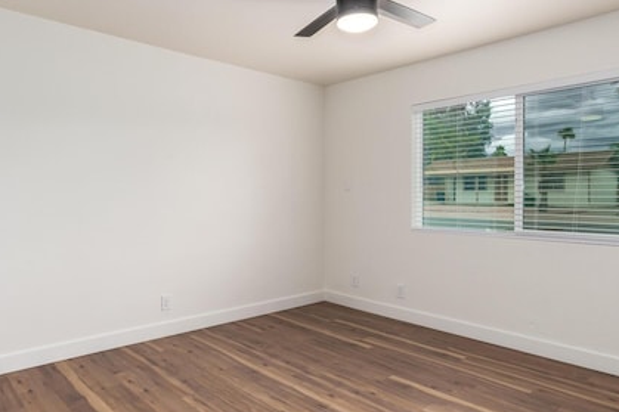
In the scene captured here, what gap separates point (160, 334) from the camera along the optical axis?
382 centimetres

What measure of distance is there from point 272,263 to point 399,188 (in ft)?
5.16

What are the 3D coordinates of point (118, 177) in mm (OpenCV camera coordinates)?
(-1593, -235, 3568)

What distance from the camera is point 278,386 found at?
2947mm

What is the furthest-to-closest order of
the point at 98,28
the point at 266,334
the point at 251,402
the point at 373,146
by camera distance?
1. the point at 373,146
2. the point at 266,334
3. the point at 98,28
4. the point at 251,402

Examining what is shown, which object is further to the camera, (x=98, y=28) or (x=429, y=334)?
(x=429, y=334)

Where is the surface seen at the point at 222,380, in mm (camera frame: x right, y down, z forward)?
(-604, 1192, 3012)

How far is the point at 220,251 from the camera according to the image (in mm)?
4318

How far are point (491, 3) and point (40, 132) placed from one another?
3317 mm

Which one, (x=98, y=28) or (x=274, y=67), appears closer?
(x=98, y=28)

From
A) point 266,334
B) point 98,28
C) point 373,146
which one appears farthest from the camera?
point 373,146

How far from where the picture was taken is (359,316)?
4671 millimetres

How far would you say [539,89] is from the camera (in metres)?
3.64

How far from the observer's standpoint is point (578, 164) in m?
3.53

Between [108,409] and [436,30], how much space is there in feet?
11.4

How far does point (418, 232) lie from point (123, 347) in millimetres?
2887

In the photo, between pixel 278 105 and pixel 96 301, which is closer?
pixel 96 301

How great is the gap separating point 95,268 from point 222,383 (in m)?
1.41

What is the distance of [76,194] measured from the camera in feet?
10.9

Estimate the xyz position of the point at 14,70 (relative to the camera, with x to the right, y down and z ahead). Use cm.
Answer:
(-212, -98, 300)

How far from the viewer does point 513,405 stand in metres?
2.79

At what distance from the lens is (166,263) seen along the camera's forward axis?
389 centimetres

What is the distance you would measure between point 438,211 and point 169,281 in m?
2.62
